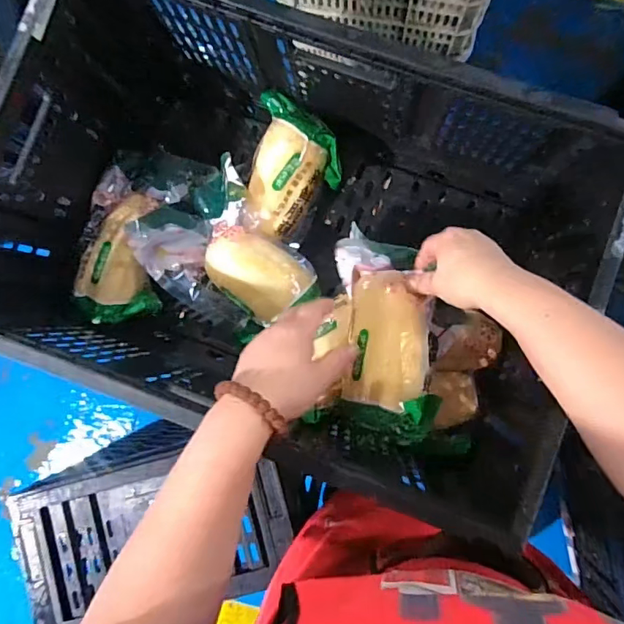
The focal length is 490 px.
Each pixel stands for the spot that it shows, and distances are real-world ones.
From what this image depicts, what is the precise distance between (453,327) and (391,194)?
0.695ft

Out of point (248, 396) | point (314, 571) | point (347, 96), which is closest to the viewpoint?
point (248, 396)

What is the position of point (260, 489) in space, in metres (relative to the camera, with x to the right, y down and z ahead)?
(-0.073, 0.253, 0.728)

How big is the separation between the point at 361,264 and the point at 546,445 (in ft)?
0.865

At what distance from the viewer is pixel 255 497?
730 mm

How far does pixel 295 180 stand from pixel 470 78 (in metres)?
0.239

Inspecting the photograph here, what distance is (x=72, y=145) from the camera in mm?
568

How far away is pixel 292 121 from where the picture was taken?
22.79 inches

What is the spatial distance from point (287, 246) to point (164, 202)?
17.1 cm

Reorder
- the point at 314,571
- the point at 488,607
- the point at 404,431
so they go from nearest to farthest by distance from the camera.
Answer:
1. the point at 488,607
2. the point at 404,431
3. the point at 314,571

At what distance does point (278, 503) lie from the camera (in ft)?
2.370

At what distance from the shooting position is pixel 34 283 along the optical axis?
0.600m

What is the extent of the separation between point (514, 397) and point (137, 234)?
1.557 feet

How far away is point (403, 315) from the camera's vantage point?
0.508 metres

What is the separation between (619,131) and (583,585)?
1.163 metres

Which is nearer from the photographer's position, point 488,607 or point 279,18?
point 488,607

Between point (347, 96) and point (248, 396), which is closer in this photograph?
point (248, 396)

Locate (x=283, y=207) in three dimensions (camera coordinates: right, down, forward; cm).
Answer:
(-3.6, -13.3, 60.8)

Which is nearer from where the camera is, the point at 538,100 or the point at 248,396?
the point at 248,396

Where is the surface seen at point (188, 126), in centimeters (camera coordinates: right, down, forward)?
(-17.3, -26.2, 67.5)

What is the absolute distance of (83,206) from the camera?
0.631 metres

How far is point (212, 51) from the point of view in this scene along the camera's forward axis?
1.860ft

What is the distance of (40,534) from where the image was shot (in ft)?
2.439
